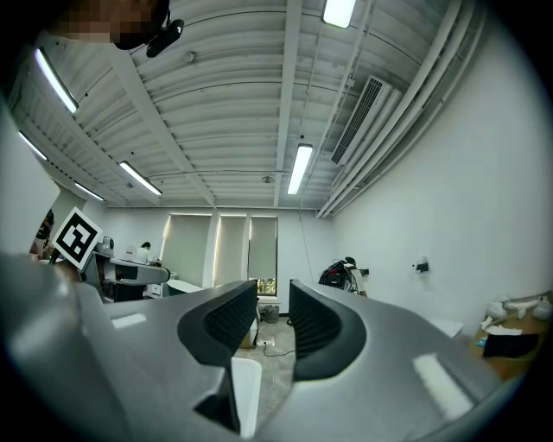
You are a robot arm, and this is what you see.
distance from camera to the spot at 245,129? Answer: 1.6 m
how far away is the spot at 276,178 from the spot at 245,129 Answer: 1.0 m
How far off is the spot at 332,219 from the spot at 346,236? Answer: 0.8 m
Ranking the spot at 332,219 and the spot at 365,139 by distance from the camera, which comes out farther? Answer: the spot at 332,219
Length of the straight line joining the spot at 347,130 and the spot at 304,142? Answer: 0.6 m
